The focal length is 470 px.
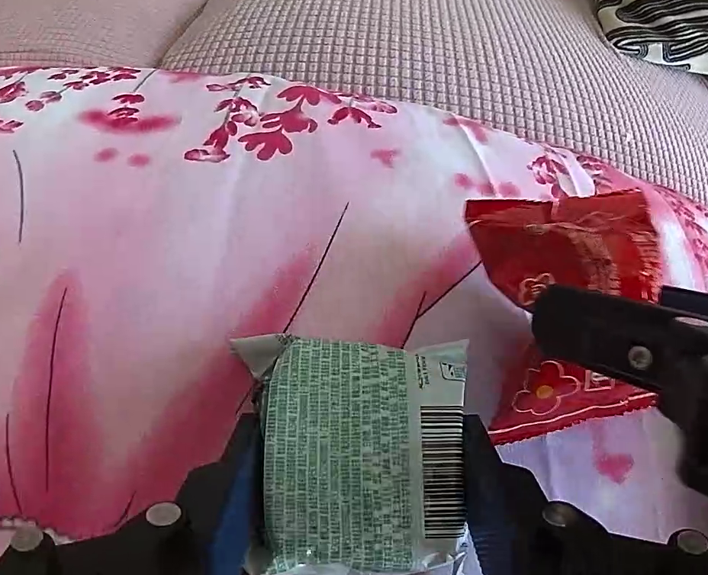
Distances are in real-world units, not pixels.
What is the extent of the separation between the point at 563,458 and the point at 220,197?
0.505 ft

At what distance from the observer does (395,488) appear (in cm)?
9.9

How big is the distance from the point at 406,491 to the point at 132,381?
3.31 inches

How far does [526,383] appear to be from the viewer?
0.13 meters

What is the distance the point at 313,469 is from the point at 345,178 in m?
0.12

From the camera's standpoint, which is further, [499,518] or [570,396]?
[570,396]

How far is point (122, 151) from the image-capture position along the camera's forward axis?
17.6cm

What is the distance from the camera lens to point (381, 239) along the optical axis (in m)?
0.17

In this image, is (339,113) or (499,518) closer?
(499,518)

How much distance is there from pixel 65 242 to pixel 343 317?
0.339 feet

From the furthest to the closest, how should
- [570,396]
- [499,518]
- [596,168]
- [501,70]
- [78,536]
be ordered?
[501,70], [596,168], [570,396], [78,536], [499,518]

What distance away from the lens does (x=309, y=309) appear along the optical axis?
152 mm

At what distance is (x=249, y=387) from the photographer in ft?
0.44

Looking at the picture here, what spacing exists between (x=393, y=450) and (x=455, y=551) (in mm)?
29

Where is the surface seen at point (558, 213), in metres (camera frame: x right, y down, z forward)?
(0.065, -0.024, 0.139)

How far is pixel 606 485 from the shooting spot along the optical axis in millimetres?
132

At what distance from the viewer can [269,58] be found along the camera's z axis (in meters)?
0.26

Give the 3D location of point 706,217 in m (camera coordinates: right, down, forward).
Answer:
(0.220, -0.046, 0.230)

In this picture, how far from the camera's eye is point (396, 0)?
30.6cm

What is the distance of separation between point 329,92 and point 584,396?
0.18 meters

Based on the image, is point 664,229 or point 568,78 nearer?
point 664,229

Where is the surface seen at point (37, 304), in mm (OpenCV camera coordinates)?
(-104, 5, 129)

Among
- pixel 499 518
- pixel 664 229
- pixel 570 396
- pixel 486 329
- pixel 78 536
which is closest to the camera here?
pixel 499 518
